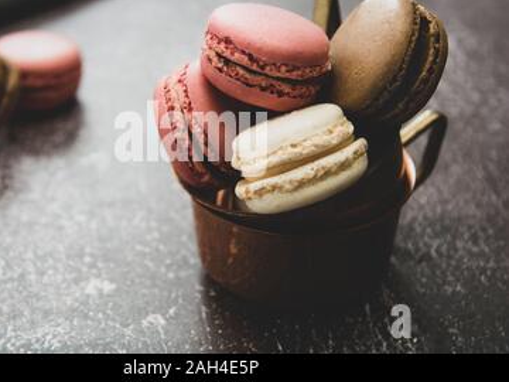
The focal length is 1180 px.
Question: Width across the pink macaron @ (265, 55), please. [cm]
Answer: Looks like 4.2 cm.

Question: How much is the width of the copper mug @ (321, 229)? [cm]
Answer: Just about 7.3 cm.

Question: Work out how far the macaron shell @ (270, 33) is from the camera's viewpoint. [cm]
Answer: It's roughly 39.5 cm from the lens.

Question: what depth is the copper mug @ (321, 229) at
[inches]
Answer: Approximately 15.6 in.

